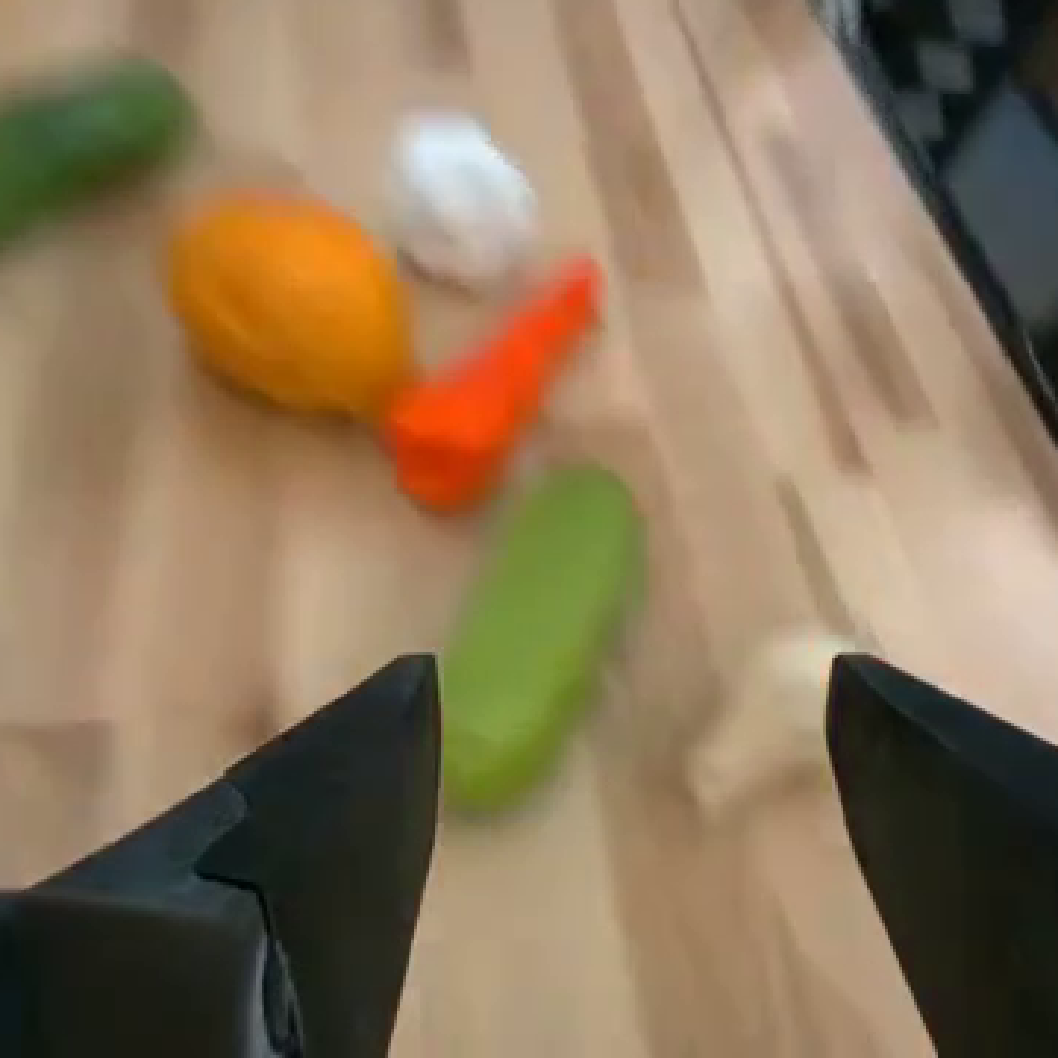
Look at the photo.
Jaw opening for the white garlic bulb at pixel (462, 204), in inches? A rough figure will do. 2 in
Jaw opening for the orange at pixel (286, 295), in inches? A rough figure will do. 3 in
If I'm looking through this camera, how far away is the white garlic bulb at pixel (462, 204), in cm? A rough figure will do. 36 cm
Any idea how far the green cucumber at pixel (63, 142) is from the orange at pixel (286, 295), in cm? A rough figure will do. 13 cm
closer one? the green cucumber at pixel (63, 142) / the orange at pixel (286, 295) the orange
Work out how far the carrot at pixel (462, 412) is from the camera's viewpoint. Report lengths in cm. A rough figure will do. 30 cm
